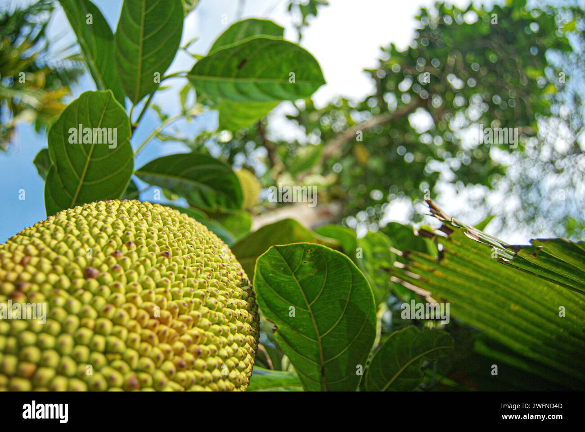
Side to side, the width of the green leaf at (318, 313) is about 0.08 m.
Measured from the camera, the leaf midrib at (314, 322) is 0.35 m away.
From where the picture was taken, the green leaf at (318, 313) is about 0.35 m away.
